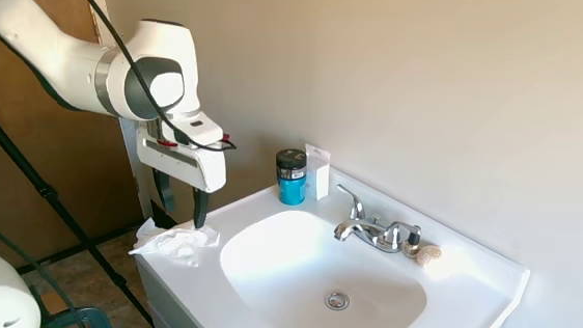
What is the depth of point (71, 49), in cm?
54.7
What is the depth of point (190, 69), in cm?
62.6
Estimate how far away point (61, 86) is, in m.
0.549
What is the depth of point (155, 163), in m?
0.734
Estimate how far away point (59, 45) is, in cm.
53.6
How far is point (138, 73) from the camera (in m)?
0.525
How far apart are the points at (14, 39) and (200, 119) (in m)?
0.256
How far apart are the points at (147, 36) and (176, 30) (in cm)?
4.5
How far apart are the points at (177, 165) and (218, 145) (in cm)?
8.5
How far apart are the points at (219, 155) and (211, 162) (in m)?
0.021
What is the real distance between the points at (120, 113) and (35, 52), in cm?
11.6
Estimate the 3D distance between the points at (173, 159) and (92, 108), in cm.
15.6
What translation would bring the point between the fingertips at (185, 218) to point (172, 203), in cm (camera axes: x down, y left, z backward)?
-2.8, 2.9, -1.4
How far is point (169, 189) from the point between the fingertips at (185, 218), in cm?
6.3
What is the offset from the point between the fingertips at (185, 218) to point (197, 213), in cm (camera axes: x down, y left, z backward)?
-1.0, -4.0, 5.1
